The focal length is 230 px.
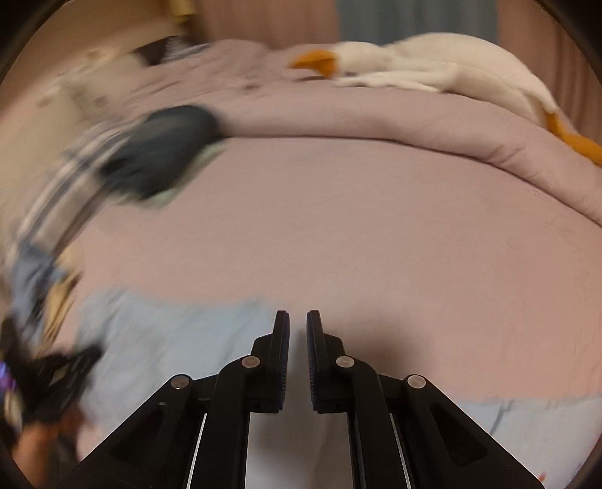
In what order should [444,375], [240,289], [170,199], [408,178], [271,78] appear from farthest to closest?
[271,78], [170,199], [408,178], [240,289], [444,375]

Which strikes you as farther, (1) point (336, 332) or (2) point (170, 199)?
(2) point (170, 199)

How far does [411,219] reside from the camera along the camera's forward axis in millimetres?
225

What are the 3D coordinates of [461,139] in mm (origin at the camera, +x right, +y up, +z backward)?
(261, 185, -269)

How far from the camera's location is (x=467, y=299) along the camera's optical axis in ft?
0.529

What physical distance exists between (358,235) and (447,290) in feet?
0.337

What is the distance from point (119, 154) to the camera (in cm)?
29.4

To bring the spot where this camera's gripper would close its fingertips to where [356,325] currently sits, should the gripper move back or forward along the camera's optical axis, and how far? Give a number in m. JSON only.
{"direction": "forward", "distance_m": 0.044}

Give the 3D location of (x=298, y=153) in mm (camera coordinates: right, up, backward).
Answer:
(-2, 159, -341)

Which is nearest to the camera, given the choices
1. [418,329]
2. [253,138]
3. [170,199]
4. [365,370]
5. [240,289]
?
[365,370]

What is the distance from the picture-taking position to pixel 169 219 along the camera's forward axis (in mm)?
305

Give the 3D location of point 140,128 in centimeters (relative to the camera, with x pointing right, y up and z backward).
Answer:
(-31.5, 24.8, -32.7)

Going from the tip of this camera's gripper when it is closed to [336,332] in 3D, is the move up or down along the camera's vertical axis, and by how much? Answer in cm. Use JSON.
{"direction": "down", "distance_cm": 2.5}

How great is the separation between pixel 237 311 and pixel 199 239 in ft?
0.382

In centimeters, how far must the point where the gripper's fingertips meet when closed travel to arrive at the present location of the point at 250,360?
5.9

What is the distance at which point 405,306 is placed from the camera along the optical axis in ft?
0.569

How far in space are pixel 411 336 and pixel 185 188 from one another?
15.03 inches

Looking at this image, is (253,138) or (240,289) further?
(253,138)

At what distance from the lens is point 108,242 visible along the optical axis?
306 mm

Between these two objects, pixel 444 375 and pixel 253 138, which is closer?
pixel 444 375

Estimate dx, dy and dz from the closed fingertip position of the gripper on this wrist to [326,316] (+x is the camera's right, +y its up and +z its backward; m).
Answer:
(0.021, -0.014, -0.054)

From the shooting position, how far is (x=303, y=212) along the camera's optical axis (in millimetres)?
259

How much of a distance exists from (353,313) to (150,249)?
0.274 meters

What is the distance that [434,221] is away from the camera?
0.217m

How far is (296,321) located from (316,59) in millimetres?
588

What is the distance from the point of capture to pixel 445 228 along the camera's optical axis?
8.27 inches

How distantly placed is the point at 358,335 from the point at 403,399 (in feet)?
0.366
